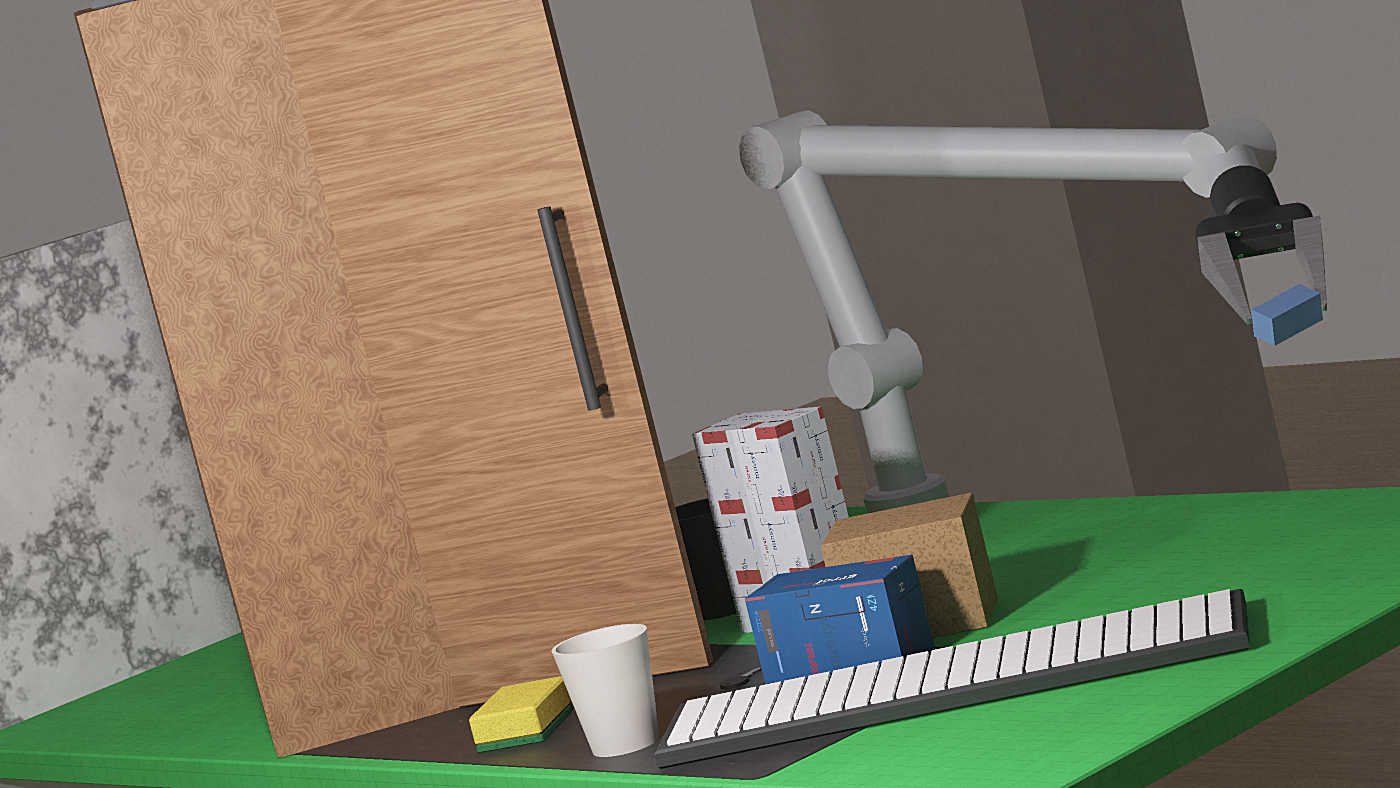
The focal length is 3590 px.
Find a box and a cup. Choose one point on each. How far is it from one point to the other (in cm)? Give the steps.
Box: pixel (838, 618), depth ~ 271.4 cm
Cup: pixel (611, 687), depth ~ 265.7 cm
Offset in the image plane ~ 17.7 cm
Depth offset = 271.4 - 265.7 = 5.7 cm
Total distance = sqrt(offset in the image plane**2 + depth offset**2) = sqrt(17.7**2 + 5.7**2) = 18.6 cm
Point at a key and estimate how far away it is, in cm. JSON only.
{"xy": [738, 680], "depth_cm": 280.0}
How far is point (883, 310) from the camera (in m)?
5.822
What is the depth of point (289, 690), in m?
2.933
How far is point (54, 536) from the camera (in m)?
3.385
